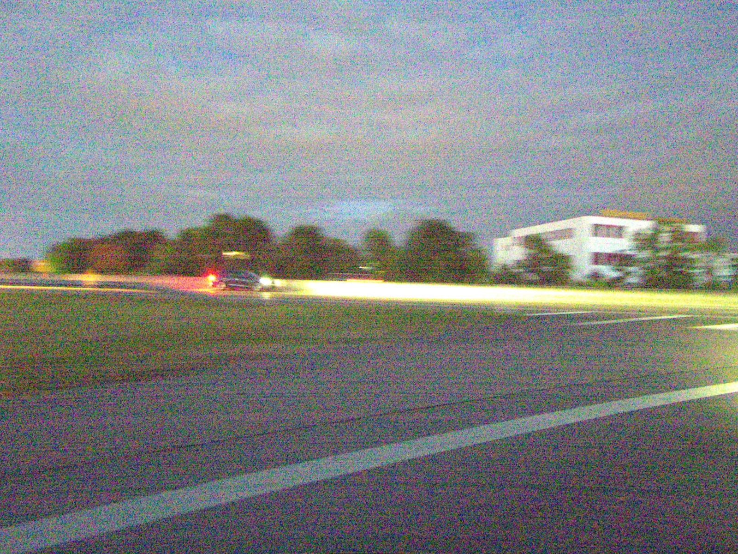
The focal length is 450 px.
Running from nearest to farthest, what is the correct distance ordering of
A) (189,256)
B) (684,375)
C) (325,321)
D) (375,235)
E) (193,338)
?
(684,375)
(193,338)
(325,321)
(375,235)
(189,256)

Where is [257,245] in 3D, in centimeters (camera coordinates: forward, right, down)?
(6807, -1673, -457)

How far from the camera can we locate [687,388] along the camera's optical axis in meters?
5.80

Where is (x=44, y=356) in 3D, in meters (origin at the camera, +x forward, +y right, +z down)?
(6.36, -4.55, 1.07)

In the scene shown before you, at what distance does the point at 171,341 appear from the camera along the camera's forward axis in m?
7.84

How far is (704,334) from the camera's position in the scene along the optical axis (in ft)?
38.9

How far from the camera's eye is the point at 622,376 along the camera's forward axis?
640cm

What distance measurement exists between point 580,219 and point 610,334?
240ft

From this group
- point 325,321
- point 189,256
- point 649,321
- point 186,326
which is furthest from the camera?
point 189,256

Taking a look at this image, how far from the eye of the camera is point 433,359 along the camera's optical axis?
7197 millimetres

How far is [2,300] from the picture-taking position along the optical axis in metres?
16.5

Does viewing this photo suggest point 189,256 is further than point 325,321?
Yes

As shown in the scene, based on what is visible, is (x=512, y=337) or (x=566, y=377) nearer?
(x=566, y=377)

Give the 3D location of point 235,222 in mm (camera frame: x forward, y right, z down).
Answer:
(76140, -22472, -8701)

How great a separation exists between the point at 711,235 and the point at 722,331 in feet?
173

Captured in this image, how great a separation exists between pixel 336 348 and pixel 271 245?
59.5 m

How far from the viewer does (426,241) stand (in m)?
57.1

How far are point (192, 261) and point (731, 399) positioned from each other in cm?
7949

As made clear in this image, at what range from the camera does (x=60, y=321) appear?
1024 cm

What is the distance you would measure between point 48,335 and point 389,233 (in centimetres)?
5264

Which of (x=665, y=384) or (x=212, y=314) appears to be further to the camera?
(x=212, y=314)

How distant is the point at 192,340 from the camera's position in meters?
7.90

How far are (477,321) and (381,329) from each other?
187 inches
